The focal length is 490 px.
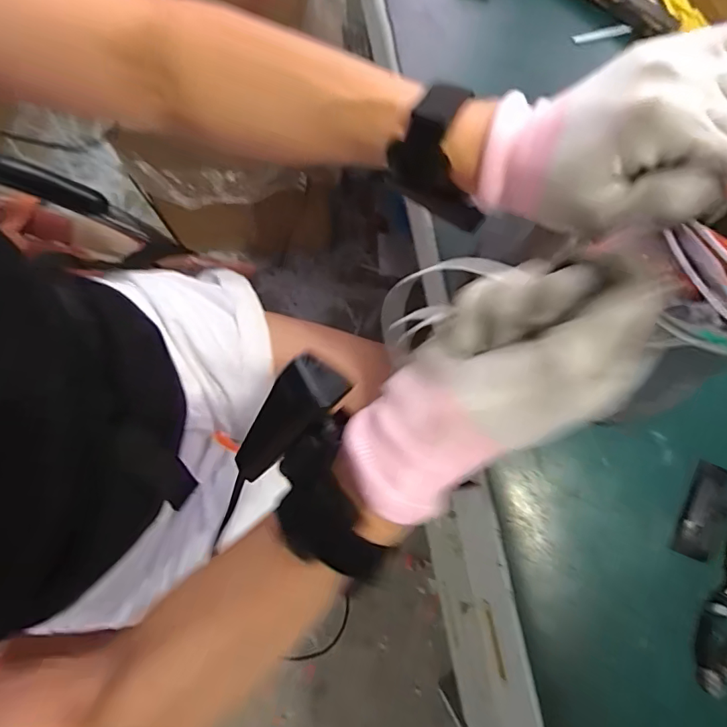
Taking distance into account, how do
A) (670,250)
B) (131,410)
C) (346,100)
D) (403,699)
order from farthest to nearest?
(403,699) > (131,410) > (346,100) > (670,250)

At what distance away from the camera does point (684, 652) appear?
0.32 meters

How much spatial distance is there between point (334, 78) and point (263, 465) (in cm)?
21.0

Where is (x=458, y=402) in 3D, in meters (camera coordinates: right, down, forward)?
(0.035, 0.014, 0.175)

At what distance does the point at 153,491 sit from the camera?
414 mm

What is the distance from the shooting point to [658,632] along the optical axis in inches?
12.97

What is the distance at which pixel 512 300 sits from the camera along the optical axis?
201mm

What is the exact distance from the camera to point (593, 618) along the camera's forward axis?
1.092ft

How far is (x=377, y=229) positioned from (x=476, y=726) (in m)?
0.97

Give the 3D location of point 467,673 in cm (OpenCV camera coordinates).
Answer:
(14.7, 43.3, 66.7)

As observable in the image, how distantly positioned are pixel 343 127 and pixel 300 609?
25.3 centimetres

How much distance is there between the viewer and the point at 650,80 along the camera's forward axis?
195 millimetres

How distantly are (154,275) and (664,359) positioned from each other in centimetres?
49.1

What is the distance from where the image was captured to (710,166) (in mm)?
186

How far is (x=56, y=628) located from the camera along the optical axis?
40.7 centimetres

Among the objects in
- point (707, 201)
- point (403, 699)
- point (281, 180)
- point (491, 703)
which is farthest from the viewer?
point (403, 699)

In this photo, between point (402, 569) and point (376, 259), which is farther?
point (376, 259)

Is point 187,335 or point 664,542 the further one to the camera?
point 187,335

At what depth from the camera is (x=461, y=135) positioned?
0.25 metres

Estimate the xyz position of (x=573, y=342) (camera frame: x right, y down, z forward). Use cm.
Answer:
(7.4, -0.7, 16.8)

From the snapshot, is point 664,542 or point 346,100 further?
point 664,542

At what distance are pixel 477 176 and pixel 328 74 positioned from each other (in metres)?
0.10

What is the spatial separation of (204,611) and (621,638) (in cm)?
28.3
